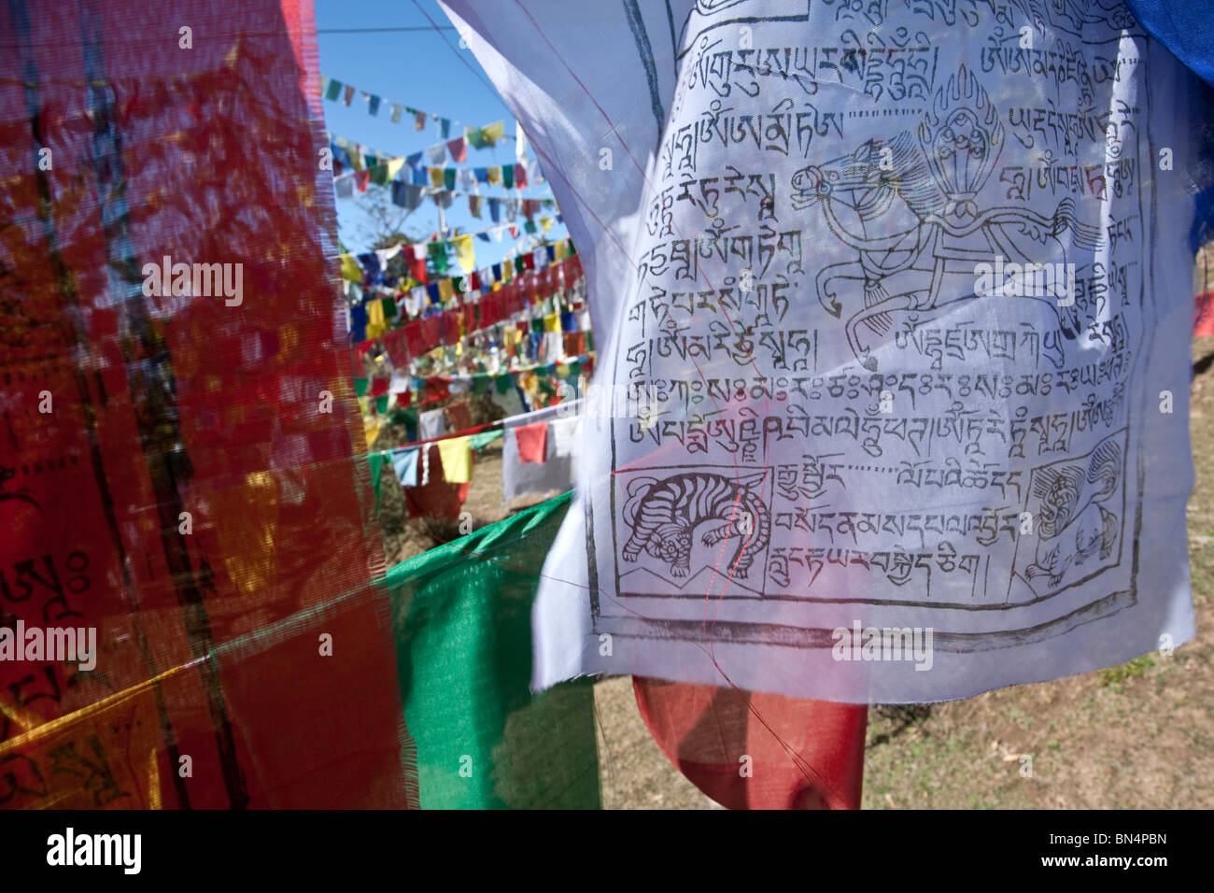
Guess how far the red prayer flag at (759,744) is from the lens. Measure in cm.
Approximately 72.8 centimeters.

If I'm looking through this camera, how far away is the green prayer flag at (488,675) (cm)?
72.2 centimeters.

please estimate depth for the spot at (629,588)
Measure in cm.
Around 63.2 centimeters.

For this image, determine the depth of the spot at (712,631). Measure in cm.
It's about 63.2 centimeters away.

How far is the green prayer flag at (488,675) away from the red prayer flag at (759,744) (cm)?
approx 23.9 centimeters

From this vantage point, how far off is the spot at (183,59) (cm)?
Approximately 56.2 centimeters.

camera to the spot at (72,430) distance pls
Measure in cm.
About 53.8 centimeters.

